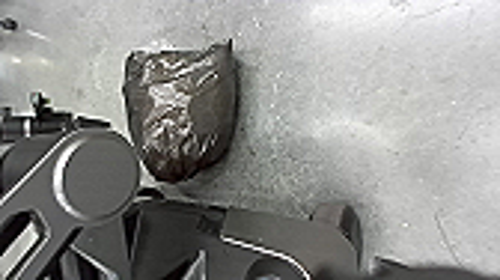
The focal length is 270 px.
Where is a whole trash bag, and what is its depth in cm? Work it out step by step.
Location: (180, 111)
Edge pixels: (177, 52), (191, 173)
Apparent size = sqrt((191 - 177)**2 + (173 - 52)**2) = 122 px
Actual size ~ 27.9 cm
Depth = focal length * actual size / apparent size = 270 * 27.9 / 122 = 61.7 cm
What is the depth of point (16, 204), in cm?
26.6
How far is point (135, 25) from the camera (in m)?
0.958
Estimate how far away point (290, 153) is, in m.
0.631
